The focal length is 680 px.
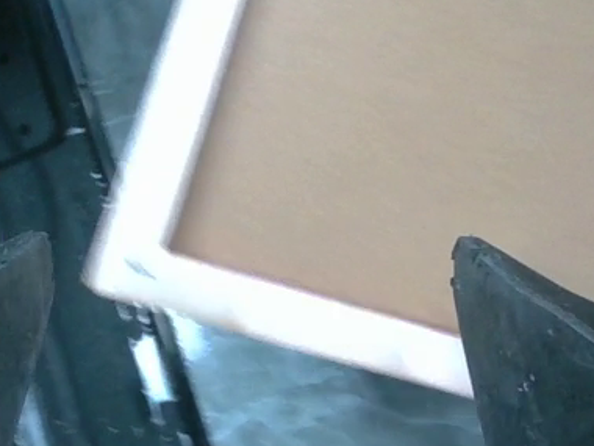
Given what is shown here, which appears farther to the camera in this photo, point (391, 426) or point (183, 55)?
point (391, 426)

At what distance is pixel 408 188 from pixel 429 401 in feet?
0.416

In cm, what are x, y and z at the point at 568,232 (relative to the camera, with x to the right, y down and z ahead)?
(8.3, 0.3, 21.2)

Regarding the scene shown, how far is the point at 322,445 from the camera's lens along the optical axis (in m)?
0.296

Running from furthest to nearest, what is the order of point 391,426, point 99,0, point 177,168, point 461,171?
point 99,0
point 391,426
point 461,171
point 177,168

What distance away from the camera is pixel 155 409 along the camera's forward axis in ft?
1.002

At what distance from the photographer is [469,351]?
0.458 ft

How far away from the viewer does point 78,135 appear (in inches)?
12.81

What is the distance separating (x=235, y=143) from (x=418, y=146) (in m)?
0.055

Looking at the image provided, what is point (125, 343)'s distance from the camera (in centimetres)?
31.1

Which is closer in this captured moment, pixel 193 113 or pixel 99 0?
pixel 193 113

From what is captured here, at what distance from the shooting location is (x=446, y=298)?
201 millimetres

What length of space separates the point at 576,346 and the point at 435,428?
213mm

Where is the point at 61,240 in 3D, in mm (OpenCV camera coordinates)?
(-112, 8, 321)

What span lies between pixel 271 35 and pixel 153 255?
0.072 metres

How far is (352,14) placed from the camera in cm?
20.0

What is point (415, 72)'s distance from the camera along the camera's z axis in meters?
0.203

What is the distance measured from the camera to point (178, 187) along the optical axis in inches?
7.18

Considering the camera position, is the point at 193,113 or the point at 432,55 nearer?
the point at 193,113

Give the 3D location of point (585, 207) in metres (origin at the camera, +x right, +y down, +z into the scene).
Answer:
(0.090, -0.005, 0.214)

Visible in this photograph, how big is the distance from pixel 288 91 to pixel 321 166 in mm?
24

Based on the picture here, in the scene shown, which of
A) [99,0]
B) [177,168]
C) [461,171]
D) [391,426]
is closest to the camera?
[177,168]

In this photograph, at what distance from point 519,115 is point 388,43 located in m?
0.047
